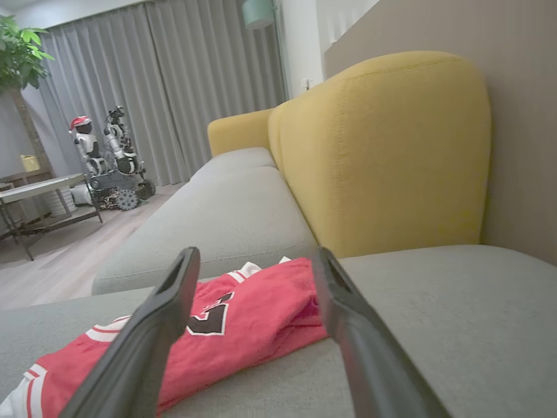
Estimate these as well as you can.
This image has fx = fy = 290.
<question>The surface at (402, 155) and the table at (25, 194): which of them is farther from the lens?</question>
<answer>table at (25, 194)</answer>
<question>Which one is farther, camera-wise: the surface at (85, 75) or the surface at (192, 214)?</question>
<answer>surface at (85, 75)</answer>
<question>Work out how much farther the surface at (543, 57) lies from the camera than the surface at (420, 313) does. (Unit: m) Digits only.</question>
<answer>0.12</answer>
<question>How far is it from the table at (25, 194) over to the surface at (192, 214)? (Unit: m) Digits only.</question>
<answer>1.65</answer>
<question>How far off is the surface at (85, 75) from the surface at (402, 155)? (Unit: m) Digits only.</question>
<answer>4.01</answer>
<question>please estimate depth for the surface at (235, 70)
(Unit: m) Digits only.</question>
<answer>3.41</answer>
<question>camera to the surface at (234, 24) distance pls
(Unit: m) Digits only.</question>
<answer>3.29</answer>
